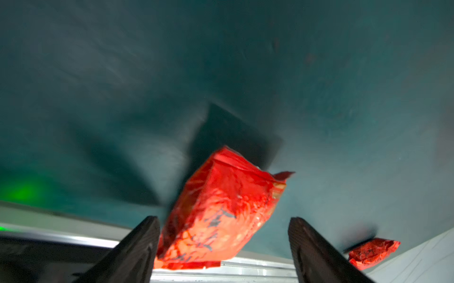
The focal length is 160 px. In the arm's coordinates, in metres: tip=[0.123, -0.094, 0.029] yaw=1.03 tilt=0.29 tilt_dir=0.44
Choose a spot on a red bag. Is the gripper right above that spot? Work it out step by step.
Red bag: pixel (226, 203)
Where the gripper would land: (224, 226)
Error right in the picture ≈ 0.000 m
Error up in the picture ≈ 0.026 m
Picture right, in the arm's axes = (cos(yaw), sin(yaw)) = (cos(1.03), sin(1.03)) = (0.515, 0.857)
Picture up, in the arm's axes = (-sin(yaw), cos(yaw)) = (-0.857, 0.515)
Move = error right × picture right + error up × picture up = 0.000 × (0.515, 0.857) + 0.026 × (-0.857, 0.515) = (-0.022, 0.013) m
New position = tip + move = (0.123, -0.094) + (-0.022, 0.013) = (0.101, -0.081) m
Length of the move = √((-0.022)² + 0.013²) = 0.026 m
Lined up (within 0.02 m)? 0.026 ≥ 0.02, so no
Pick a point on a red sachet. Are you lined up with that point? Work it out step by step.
Red sachet: pixel (371, 252)
Where the gripper would land: (224, 226)
Error right in the picture ≈ 0.263 m
Error up in the picture ≈ -0.220 m
Picture right, in the arm's axes = (cos(yaw), sin(yaw)) = (cos(1.03), sin(1.03)) = (0.515, 0.857)
Picture up, in the arm's axes = (-sin(yaw), cos(yaw)) = (-0.857, 0.515)
Move = error right × picture right + error up × picture up = 0.263 × (0.515, 0.857) + (-0.220) × (-0.857, 0.515) = (0.324, 0.112) m
New position = tip + move = (0.123, -0.094) + (0.324, 0.112) = (0.447, 0.018) m
Length of the move = √(0.324² + 0.112²) = 0.343 m
Lined up (within 0.02 m)? 0.343 ≥ 0.02, so no
